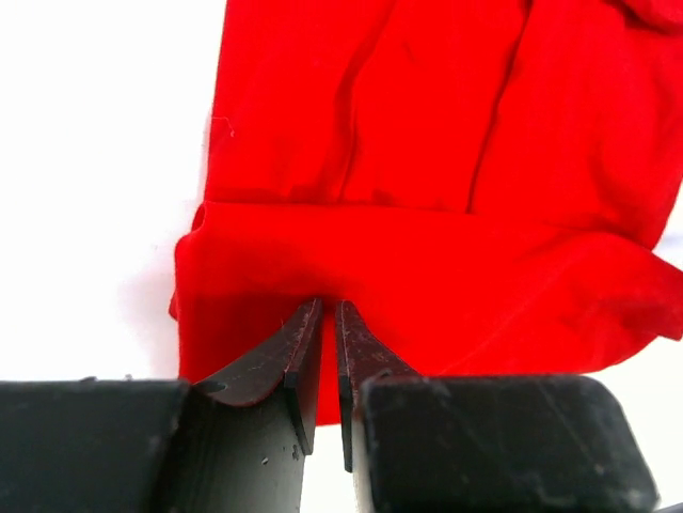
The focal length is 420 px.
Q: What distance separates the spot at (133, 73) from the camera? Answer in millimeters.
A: approximately 137 millimeters
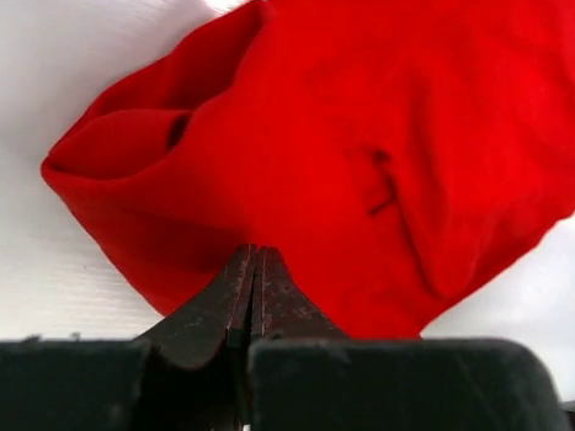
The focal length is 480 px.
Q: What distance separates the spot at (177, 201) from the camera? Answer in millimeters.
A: approximately 138 millimeters
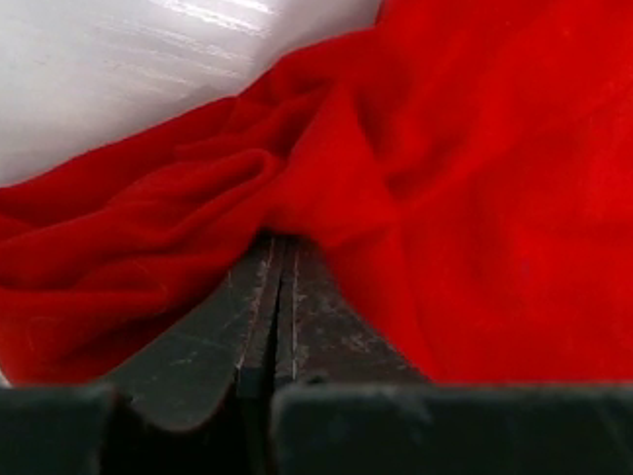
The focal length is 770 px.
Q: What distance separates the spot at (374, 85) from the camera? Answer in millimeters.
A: approximately 153 millimeters
